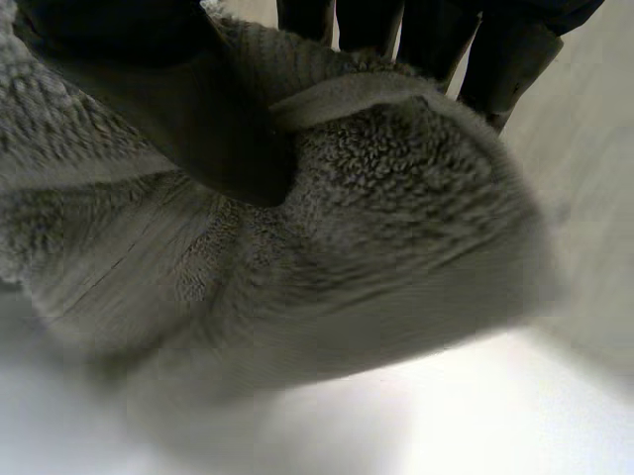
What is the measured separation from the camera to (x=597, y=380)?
0.47m

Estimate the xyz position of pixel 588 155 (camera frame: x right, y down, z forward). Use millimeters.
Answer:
(365, -104, 513)

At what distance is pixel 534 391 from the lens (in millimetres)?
393

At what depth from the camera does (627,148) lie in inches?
19.32

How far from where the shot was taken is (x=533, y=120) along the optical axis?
54.4 centimetres

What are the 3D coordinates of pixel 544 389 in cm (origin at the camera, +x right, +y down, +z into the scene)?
(23.9, 16.1, 40.1)

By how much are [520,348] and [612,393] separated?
113 mm

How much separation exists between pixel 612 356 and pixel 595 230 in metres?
0.17

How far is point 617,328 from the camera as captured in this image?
1.673ft

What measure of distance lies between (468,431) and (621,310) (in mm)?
333

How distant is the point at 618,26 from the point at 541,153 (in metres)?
0.17

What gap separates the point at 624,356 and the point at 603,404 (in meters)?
0.13

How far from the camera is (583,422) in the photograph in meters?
0.38

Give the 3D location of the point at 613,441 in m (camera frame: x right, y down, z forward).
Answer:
(0.280, 0.194, 0.361)

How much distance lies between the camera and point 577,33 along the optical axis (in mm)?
509

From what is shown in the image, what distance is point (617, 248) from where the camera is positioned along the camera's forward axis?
19.82 inches

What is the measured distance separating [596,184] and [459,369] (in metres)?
0.33

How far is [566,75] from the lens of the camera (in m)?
0.52
